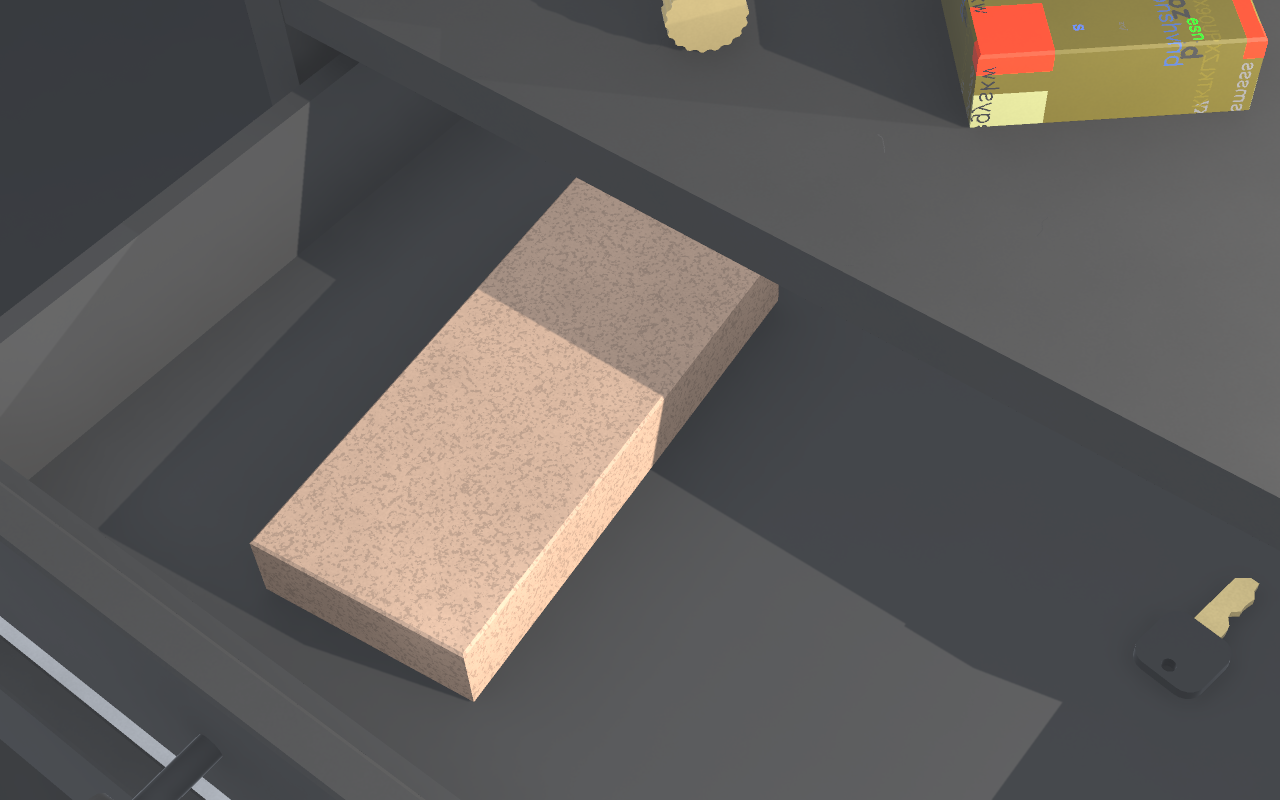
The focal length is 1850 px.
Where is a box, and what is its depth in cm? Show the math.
Location: (512, 439)
Edges: (416, 356), (618, 509)
Apparent size = √((618 - 416)² + (509 - 356)²) = 253 px
Actual size ≈ 7.5 cm
Distance = focal length × actual size / apparent size = 1850 × 7.5 / 253 = 54.8 cm
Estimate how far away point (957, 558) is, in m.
0.52
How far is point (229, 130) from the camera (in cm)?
119.1
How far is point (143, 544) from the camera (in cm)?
53.3
